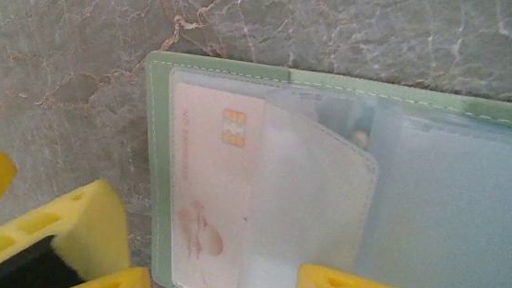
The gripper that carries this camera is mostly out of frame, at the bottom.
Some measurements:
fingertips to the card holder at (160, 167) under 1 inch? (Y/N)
N.
